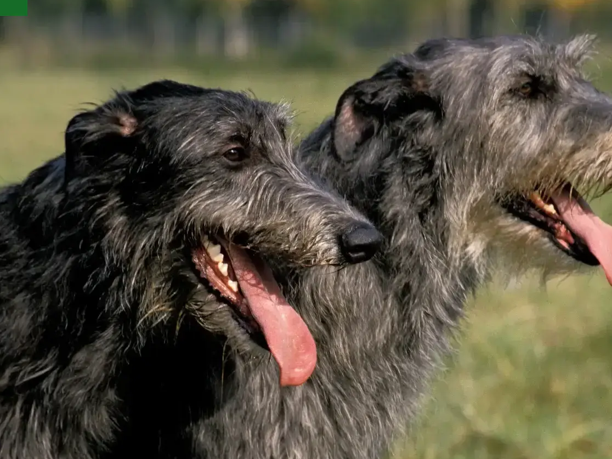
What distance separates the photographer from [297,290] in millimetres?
4078

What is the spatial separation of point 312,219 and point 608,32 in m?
56.9

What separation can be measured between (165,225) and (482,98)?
1594 mm

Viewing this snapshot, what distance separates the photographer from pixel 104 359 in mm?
3681

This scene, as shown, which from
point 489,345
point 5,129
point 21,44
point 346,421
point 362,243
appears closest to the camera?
point 362,243

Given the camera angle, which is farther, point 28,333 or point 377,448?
point 377,448

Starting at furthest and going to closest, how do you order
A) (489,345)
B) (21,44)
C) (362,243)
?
(21,44)
(489,345)
(362,243)

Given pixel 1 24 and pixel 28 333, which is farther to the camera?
pixel 1 24

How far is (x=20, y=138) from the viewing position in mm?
19416

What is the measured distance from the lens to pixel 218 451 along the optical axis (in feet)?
13.1

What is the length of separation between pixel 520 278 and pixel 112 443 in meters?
1.94

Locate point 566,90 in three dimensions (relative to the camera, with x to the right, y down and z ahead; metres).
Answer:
(1.13, -0.60, 4.62)

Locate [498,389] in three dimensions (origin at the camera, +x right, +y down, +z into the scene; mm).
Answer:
(1097, 908, 6086)

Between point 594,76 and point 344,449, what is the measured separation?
7.27 feet

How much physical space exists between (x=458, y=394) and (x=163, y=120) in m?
3.04

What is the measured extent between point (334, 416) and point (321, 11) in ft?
154

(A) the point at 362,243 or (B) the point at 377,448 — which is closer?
(A) the point at 362,243

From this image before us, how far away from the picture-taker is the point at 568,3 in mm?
50106

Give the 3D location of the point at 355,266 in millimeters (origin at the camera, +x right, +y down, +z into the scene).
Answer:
(194, 143, 4179)

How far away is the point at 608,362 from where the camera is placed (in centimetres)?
658

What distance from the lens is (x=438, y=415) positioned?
19.0 feet

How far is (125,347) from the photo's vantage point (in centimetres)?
369

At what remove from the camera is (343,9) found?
4953 centimetres
